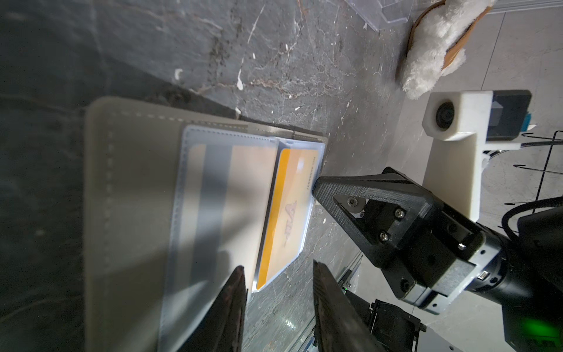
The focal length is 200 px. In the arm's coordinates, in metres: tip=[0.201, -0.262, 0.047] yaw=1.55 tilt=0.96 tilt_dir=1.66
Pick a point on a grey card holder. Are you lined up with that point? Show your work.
Grey card holder: at (128, 213)
Spot straight below the gripper: (232, 248)
Error right in the image ≈ -0.040 m
Error up in the image ≈ 0.044 m
Image right, in the arm's axes = (cos(yaw), sin(yaw)) = (cos(1.55), sin(1.55)) = (0.021, 1.000)
Image up, in the arm's axes = (-sin(yaw), cos(yaw)) = (-1.000, 0.021)
Move = error right × image right + error up × image up = -0.040 × (0.021, 1.000) + 0.044 × (-1.000, 0.021) = (-0.045, -0.039) m
New position = tip + move = (0.201, -0.262) + (-0.045, -0.039) = (0.156, -0.301) m
Length of the move = √((-0.045)² + (-0.039)²) = 0.060 m
Lined up (within 0.02 m)? 0.060 ≥ 0.02, so no
